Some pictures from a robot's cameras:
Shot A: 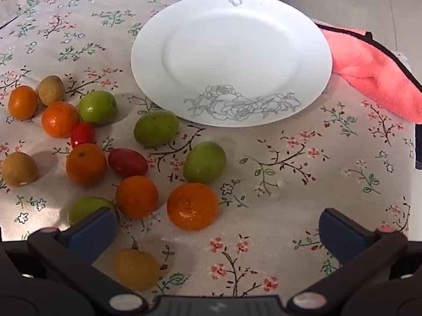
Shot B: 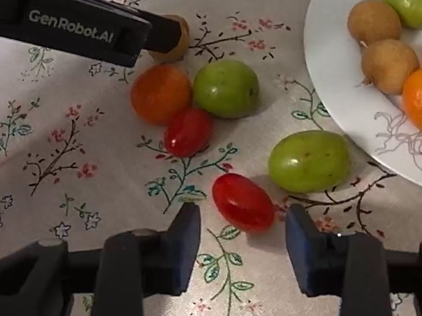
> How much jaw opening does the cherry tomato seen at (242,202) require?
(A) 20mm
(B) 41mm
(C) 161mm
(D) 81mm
(A)
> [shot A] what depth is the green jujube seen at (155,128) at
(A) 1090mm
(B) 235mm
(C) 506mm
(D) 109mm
(B)
